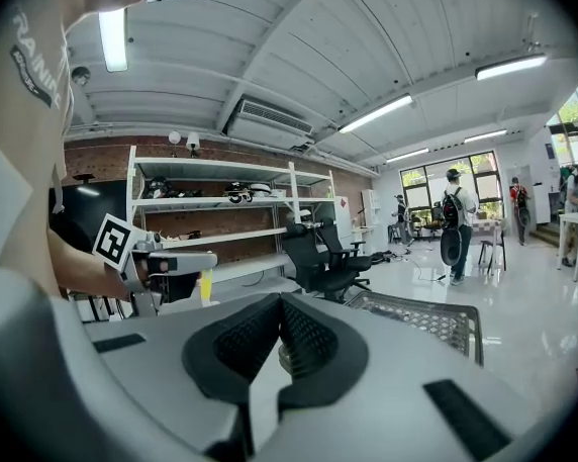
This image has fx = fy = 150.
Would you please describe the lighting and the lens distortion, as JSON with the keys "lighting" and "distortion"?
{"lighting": "bright, from ceiling tube lights and windows", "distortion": "strong wide-angle, with dark corners"}
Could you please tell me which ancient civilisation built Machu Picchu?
The Inca civilisation.
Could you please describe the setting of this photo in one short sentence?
It is a bright indoor workshop or office with white shelves, a brick wall and a shiny pale floor.
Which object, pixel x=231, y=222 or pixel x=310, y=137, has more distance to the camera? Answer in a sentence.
Pixel x=310, y=137 sits farther back.
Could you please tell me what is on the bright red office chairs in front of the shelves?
The office chairs are black, not red.
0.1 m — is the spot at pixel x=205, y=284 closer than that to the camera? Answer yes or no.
No
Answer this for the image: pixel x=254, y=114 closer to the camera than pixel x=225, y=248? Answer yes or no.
Yes
